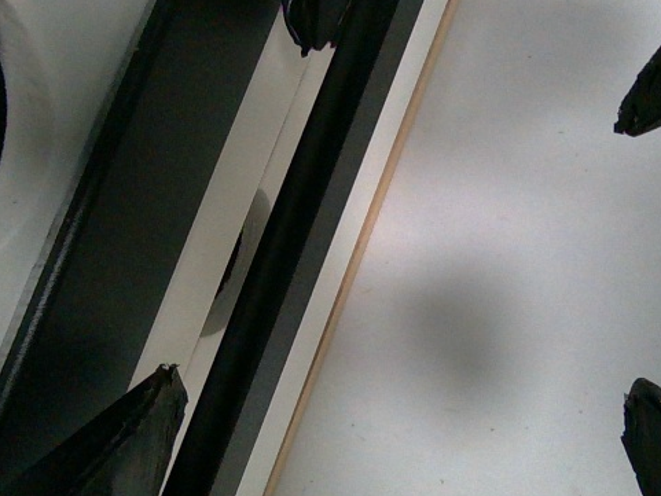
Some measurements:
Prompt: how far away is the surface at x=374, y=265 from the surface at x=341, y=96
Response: Roughly 14.9 centimeters.

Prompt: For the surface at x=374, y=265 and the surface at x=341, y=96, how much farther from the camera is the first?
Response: Roughly 14.2 centimeters.

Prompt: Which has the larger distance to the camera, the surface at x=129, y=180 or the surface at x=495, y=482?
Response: The surface at x=495, y=482.

